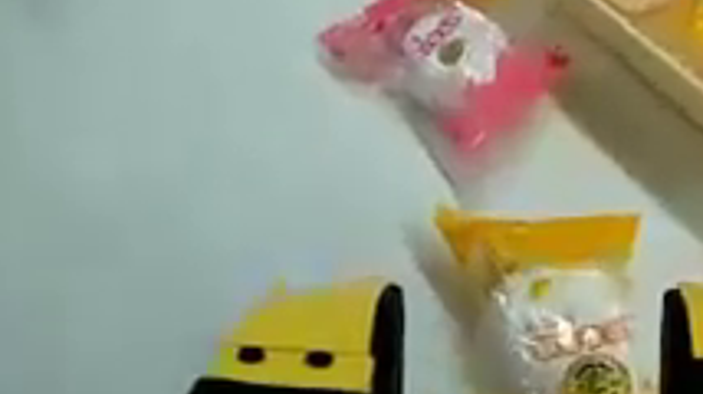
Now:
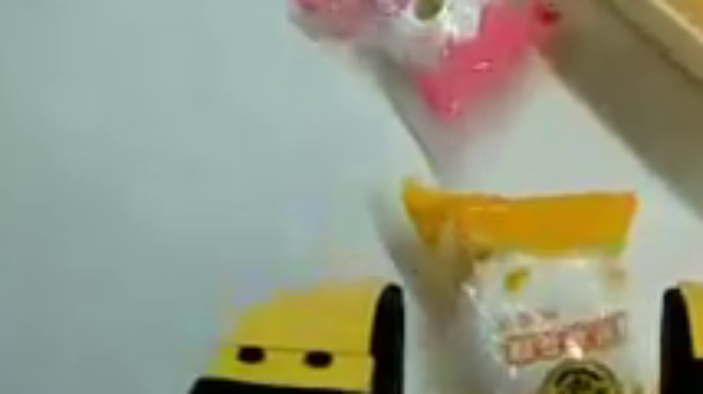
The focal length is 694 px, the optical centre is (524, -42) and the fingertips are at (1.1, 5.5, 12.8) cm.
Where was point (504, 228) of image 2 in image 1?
[526, 245]
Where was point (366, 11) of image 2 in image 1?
[391, 57]
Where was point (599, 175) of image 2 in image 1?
[606, 199]
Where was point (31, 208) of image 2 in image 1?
[70, 237]
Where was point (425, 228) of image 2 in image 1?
[457, 247]
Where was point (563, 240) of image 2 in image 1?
[578, 254]
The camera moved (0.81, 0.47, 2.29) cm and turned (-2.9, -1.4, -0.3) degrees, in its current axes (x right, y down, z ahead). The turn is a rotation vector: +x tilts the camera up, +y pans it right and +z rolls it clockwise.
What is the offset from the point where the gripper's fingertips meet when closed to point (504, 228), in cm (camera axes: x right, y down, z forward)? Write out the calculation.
Same point in image 1: (526, 245)
Lens distortion: significant, but it mostly cancels in the depth
Corrected for the turn = (526, 245) rotated by (2.9, 1.4, 0.3) degrees = (541, 205)
Disparity in x = 541 − 504 = 37 px
Pixels from centre = 541 − 524 = 17 px
Depth = (focal length × move right − pixels from centre × move ahead) ÷ disparity = (694 × 0.81 − 17 × 2.29) ÷ 37 = (562.14 − 38.93) ÷ 37 = 523.21 ÷ 37 = 14.1 cm
Right of the camera ≈ -0.4 cm
Down from the camera ≈ 5.8 cm
Offset = (right, down, depth) − fingertips = (-0.4, 5.8, 14.1) − (1.1, 5.5, 12.8) = (-1.5, 0.3, 1.3) cm
If I closed now, would that point be between the fingertips? maybe
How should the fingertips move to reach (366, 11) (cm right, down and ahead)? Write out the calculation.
Same point in image 1: (391, 57)
Lens distortion: small
Corrected for the turn = (391, 57) rotated by (2.9, 1.4, 0.3) degrees = (409, 20)
Disparity in x = 409 − 366 = 43 px
Pixels from centre = 409 − 524 = -115 px
Depth = (focal length × move right − pixels from centre × move ahead) ÷ disparity = (694 × 0.81 − (-115) × 2.29) ÷ 43 = (562.14 − (-263.35)) ÷ 43 = 825.49 ÷ 43 = 19.2 cm
Right of the camera = (x − centre x) × depth ÷ focal length = (366 − 524) × 19.2 ÷ 694 = -4.4 cm
Down from the camera = (y − centre y) × depth ÷ focal length = (11 − (-42)) × 19.2 ÷ 694 = 1.5 cm
Offset = (right, down, depth) − fingertips = (-4.4, 1.5, 19.2) − (1.1, 5.5, 12.8) = (-5.5, -4.0, 6.4) cm
If I closed now, would that point be between the fingertips? no
